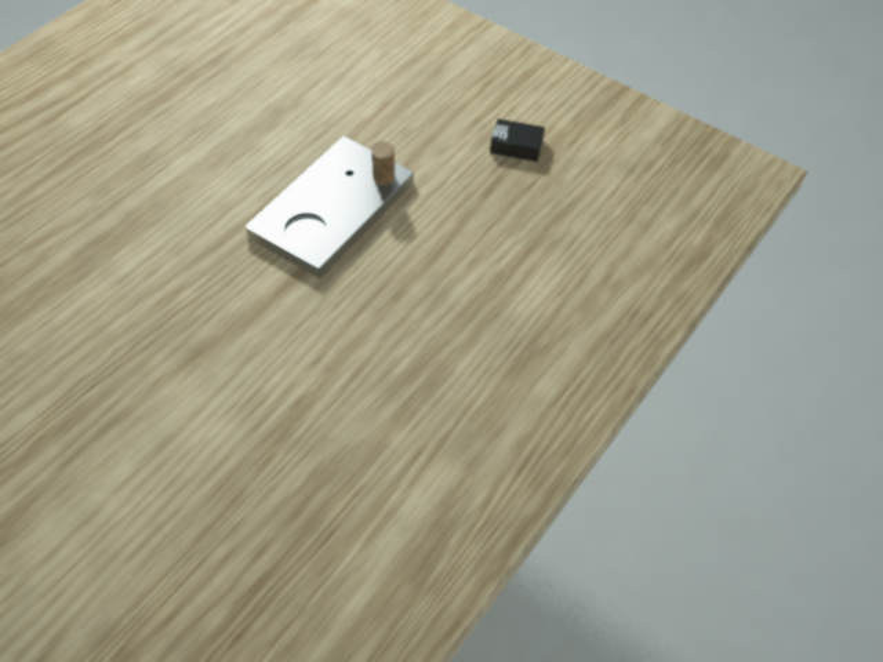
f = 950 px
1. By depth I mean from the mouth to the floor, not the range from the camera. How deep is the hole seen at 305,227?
6 mm
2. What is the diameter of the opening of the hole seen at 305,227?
42 mm
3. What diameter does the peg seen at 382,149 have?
23 mm
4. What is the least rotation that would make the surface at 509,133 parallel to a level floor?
0°
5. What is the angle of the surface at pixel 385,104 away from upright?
90°
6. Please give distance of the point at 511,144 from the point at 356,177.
166 mm
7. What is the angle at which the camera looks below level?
54°
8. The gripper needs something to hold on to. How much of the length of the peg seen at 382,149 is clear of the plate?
37 mm
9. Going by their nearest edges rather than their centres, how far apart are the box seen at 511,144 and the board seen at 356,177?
91 mm
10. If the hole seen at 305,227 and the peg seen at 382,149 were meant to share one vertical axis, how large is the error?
102 mm
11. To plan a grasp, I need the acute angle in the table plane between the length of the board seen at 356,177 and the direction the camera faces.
32°
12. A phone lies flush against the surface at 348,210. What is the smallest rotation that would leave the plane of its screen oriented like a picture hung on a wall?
90°
